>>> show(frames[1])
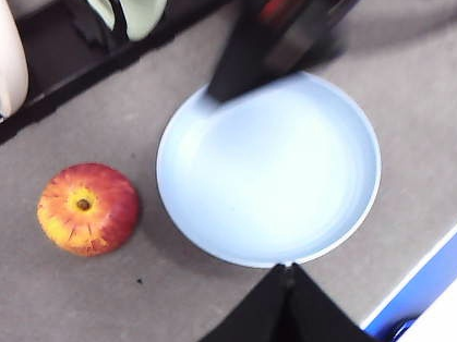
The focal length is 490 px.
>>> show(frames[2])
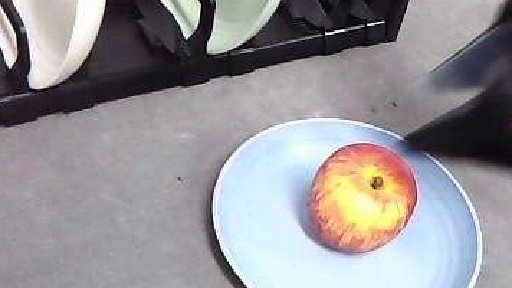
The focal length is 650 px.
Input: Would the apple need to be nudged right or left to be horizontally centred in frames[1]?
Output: Right
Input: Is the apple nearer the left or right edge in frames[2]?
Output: Right
